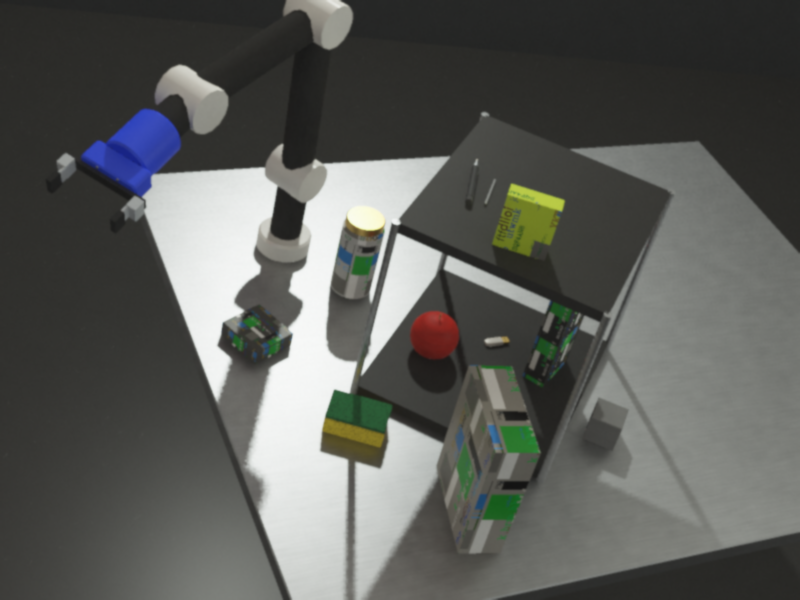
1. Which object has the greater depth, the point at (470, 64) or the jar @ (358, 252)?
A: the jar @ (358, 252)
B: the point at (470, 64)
B: the point at (470, 64)
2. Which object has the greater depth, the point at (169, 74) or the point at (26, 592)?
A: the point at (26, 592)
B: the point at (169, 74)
A: the point at (26, 592)
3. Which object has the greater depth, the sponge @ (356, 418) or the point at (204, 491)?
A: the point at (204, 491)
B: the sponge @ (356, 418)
A: the point at (204, 491)
